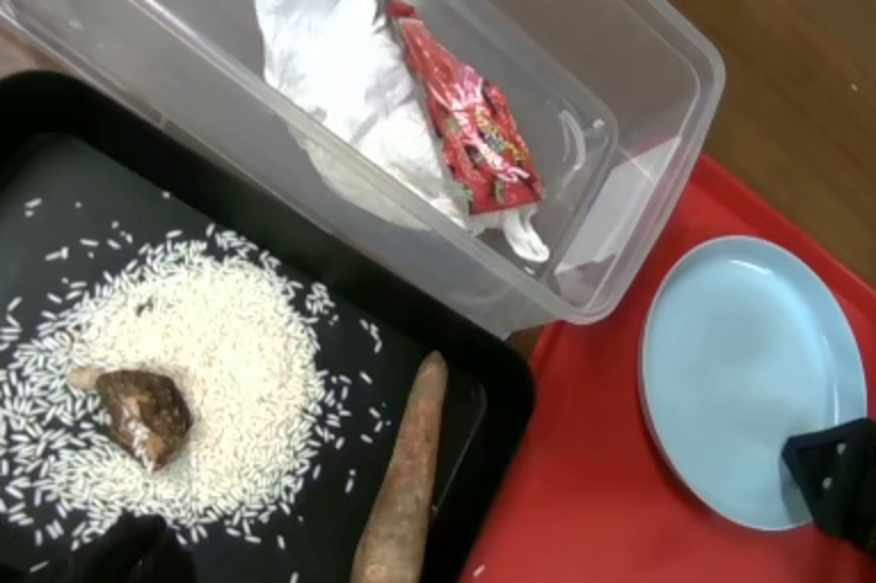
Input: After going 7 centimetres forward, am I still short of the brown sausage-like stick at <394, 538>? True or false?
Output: true
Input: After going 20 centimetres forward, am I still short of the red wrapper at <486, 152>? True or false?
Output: true
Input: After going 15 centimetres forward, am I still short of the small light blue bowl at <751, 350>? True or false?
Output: true
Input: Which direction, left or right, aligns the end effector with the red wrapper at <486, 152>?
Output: left
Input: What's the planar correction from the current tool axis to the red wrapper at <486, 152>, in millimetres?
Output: 32 millimetres left, 35 millimetres down
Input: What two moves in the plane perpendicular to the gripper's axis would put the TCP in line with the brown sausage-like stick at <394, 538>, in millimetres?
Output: 67 millimetres left, 172 millimetres down
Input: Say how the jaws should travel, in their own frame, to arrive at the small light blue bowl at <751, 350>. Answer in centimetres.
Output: 13.5 centimetres right, 17.7 centimetres down, 35.1 centimetres forward
